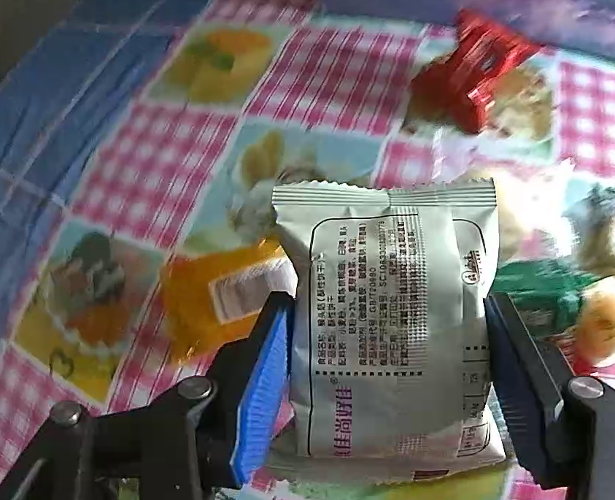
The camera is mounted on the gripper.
### What's farther from the viewpoint: the spot at (356, 12) or the spot at (451, 69)?
the spot at (356, 12)

### Depth estimate for the spot at (440, 465), please. In cm, please.
about 10.8 cm

### Please compare the spot at (436, 224) and the spot at (276, 41) and say which is nearer to the camera.
the spot at (436, 224)

### which one is more distant the spot at (305, 306) or the spot at (389, 22)
the spot at (389, 22)

### Can you measure the spot at (436, 224) to the spot at (440, 465)? In cm, please.
about 6.6 cm

### How long would a straight line from the spot at (276, 41) to the spot at (389, 22) be? In cm, please.
about 11.1 cm

